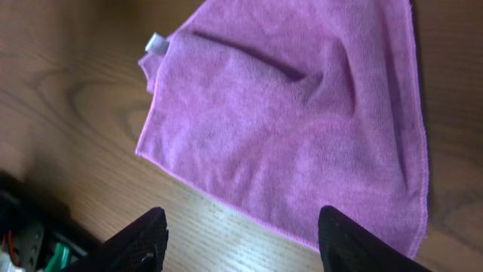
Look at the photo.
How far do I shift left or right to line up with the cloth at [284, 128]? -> 1.5 inches right, approximately.
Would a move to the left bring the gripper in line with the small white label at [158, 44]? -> yes
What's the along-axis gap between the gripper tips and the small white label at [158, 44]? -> Roughly 7.9 inches ahead of the tips.
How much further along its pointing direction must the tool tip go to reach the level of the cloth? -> 5.0 inches forward.
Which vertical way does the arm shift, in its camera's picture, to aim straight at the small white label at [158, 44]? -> In the picture, up.
